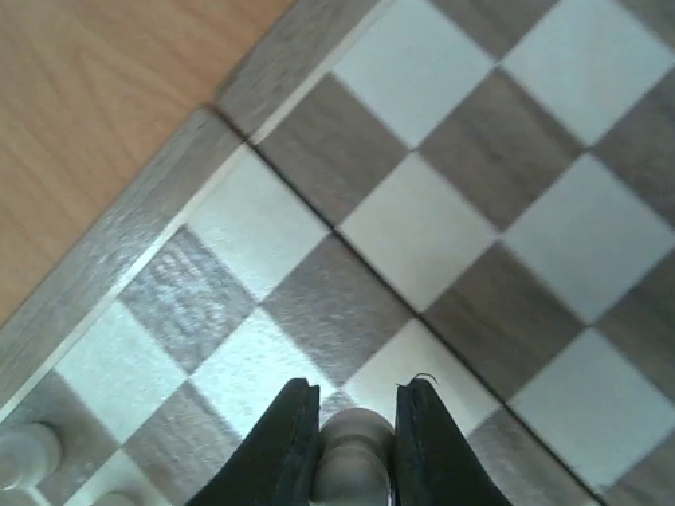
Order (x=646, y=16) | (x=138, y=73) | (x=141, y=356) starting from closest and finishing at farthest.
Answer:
(x=646, y=16) → (x=141, y=356) → (x=138, y=73)

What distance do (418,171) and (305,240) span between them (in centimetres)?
3.4

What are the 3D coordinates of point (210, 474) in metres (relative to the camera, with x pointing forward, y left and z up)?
(0.150, 0.035, -0.061)

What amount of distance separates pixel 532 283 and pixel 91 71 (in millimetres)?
157

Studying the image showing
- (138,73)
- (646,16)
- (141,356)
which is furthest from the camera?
(138,73)

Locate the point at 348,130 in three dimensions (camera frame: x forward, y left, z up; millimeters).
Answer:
(136, -3, 32)

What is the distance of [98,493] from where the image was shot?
15.7 centimetres

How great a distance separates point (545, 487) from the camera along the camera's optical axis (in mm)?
131

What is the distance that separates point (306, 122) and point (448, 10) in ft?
0.152

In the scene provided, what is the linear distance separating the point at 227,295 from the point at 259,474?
0.288 ft

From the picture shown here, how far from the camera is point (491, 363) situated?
132mm

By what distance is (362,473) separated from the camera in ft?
0.272

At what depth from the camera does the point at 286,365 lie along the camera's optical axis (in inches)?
5.61

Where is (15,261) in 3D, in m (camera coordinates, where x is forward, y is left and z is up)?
(0.187, 0.113, -0.003)

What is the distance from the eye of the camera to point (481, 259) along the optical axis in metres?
0.131

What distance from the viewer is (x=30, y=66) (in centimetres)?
18.2

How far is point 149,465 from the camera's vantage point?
6.04 inches

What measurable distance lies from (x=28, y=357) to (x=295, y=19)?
125 mm

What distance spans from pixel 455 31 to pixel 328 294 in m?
0.075

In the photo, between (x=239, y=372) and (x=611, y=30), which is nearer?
(x=611, y=30)

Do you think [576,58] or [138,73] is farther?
[138,73]

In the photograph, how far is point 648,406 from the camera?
12.6 cm
